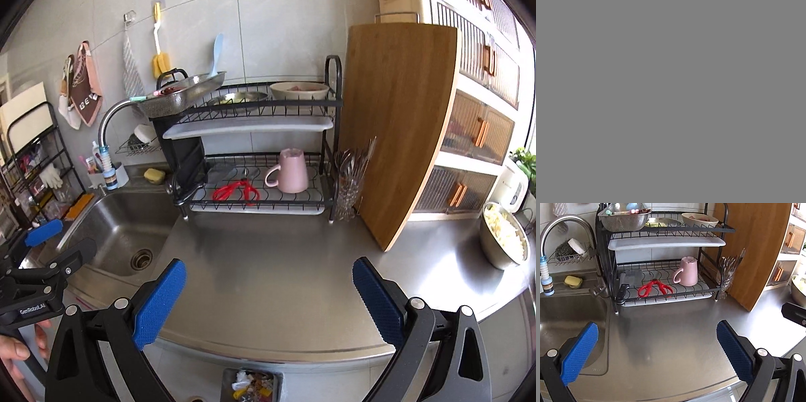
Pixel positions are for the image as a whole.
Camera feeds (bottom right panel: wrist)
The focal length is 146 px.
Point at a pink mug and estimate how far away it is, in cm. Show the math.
Position in the image: (687, 272)
Edges: (685, 257), (685, 286)
Apparent size = 286 - 257 = 29 px
Real size: about 12.0 cm
Distance = focal length * real size / apparent size = 146 * 12.0 / 29 = 60.4 cm
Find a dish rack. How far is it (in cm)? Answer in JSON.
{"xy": [665, 261], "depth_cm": 70.8}
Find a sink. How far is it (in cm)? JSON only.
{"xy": [551, 323], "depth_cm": 65.8}
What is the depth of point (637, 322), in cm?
49.0
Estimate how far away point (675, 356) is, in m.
0.384
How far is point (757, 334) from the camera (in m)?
0.425
